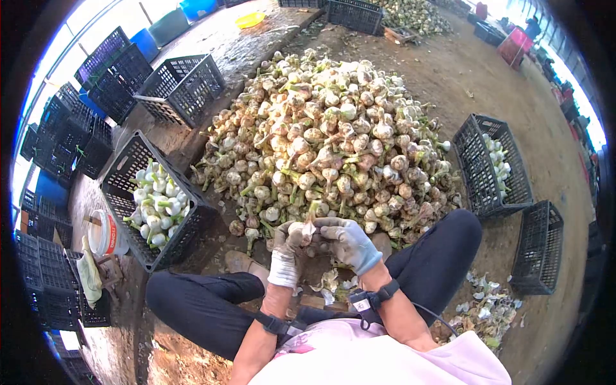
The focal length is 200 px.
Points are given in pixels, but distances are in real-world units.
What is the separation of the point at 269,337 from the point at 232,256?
15.36 inches

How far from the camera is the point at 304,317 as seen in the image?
438mm

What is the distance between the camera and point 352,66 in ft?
2.300

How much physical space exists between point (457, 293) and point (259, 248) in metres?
0.817

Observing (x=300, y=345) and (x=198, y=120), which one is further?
(x=198, y=120)

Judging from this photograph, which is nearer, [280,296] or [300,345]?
[300,345]

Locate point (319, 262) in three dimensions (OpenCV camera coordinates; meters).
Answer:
(0.030, 0.241, 0.672)

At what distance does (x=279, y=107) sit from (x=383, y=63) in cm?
85.5

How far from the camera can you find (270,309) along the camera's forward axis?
32.7cm

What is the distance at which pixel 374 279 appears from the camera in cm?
33.3

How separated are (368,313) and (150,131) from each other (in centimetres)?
122.9

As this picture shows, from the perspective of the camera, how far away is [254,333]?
0.296 metres

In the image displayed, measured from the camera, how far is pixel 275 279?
13.99 inches

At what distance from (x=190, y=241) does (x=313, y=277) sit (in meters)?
0.471

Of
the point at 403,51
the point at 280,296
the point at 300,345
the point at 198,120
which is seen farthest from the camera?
the point at 403,51

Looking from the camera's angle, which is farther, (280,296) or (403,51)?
(403,51)

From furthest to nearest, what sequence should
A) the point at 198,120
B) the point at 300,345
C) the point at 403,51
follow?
1. the point at 403,51
2. the point at 198,120
3. the point at 300,345

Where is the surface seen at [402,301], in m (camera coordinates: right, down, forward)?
(0.168, 0.196, 0.294)

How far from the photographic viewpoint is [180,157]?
0.723m

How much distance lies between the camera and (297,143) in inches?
21.70

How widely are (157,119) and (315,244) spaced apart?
3.490 feet

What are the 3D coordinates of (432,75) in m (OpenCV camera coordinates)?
(0.775, -0.764, 0.913)

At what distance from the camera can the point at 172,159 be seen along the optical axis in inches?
27.56
